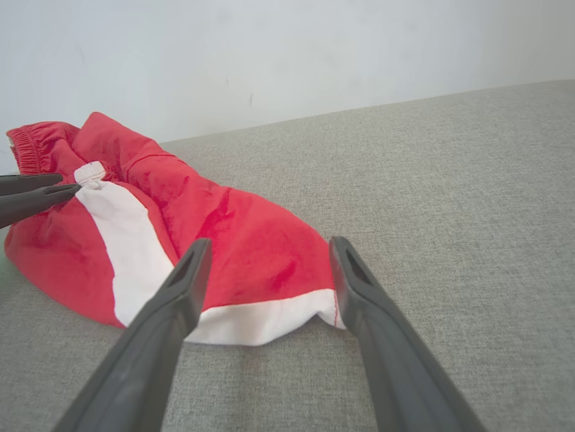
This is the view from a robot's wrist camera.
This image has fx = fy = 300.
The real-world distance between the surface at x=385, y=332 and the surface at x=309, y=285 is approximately 3.2 inches.
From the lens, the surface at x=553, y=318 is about 5.0 inches away.
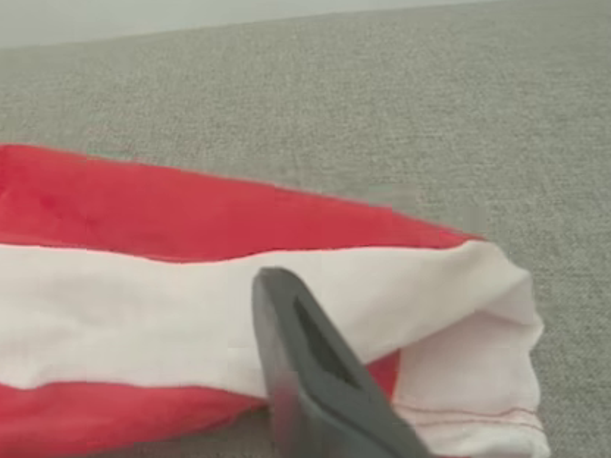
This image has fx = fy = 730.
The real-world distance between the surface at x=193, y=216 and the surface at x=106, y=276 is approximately 1.4 inches.
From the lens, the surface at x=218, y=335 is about 6.1 inches away.
